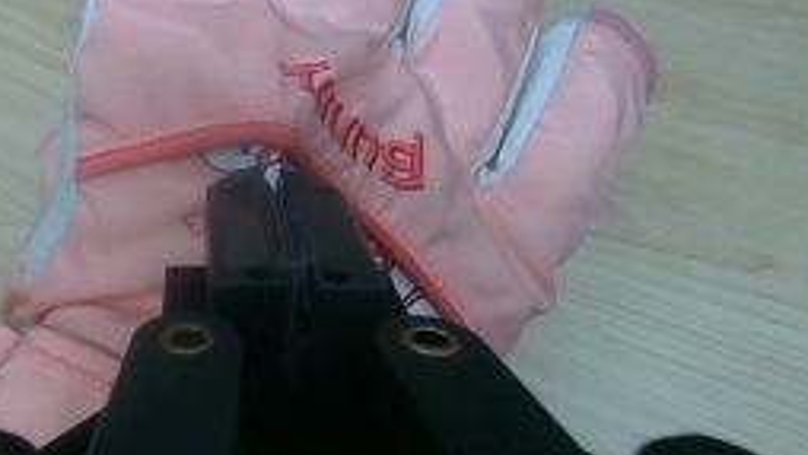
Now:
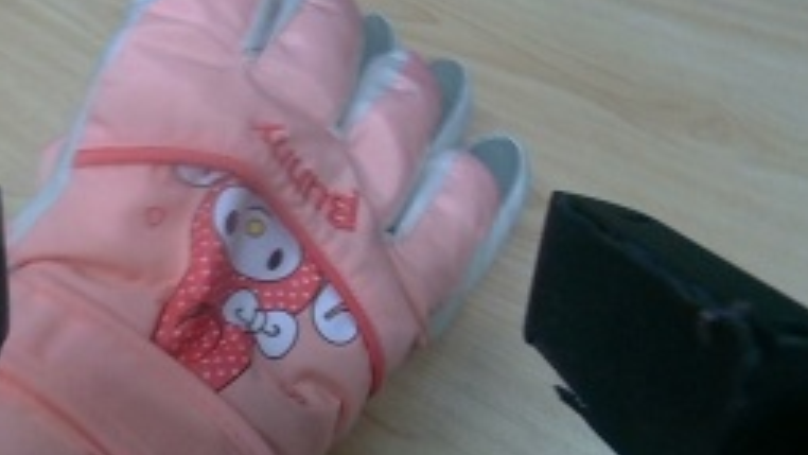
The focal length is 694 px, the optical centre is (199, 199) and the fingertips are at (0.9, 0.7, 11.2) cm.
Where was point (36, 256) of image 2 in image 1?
[57, 302]
